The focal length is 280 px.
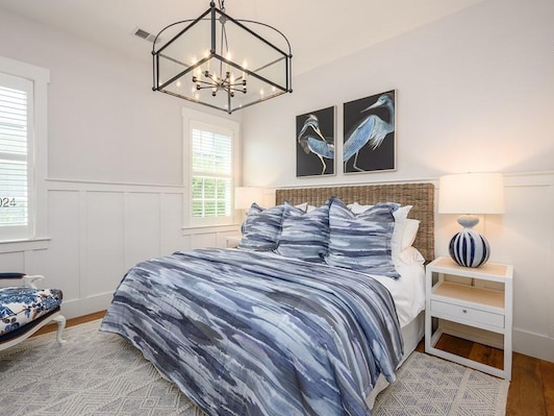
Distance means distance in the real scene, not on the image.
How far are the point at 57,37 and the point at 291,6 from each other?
7.56 ft

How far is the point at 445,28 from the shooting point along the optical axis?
2592mm

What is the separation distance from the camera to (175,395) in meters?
1.70

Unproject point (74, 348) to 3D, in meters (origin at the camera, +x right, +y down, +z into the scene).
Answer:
(-1.62, 1.12, 2.22)

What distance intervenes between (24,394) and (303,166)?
3.19 metres

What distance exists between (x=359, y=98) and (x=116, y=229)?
10.2ft

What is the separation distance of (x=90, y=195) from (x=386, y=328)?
3030 mm

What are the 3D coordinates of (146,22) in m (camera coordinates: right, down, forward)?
(-1.24, -1.75, 2.60)

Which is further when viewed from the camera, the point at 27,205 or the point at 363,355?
the point at 27,205

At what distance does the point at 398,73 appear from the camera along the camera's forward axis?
9.44 feet

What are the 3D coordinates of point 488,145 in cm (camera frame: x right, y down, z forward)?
(176, -52, 240)

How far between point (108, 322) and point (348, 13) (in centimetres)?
336

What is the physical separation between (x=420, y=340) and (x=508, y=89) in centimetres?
215

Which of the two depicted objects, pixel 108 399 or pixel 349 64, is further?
pixel 349 64

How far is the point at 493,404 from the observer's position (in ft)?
5.46

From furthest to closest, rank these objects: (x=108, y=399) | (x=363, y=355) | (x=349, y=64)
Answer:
(x=349, y=64), (x=108, y=399), (x=363, y=355)

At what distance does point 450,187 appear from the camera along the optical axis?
226 centimetres

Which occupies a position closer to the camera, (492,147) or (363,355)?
(363,355)

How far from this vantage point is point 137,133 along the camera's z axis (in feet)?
10.8

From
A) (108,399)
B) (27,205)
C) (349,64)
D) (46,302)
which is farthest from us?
(349,64)

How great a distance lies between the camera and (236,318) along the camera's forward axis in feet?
4.69

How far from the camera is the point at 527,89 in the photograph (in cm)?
222

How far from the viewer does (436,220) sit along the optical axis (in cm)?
267
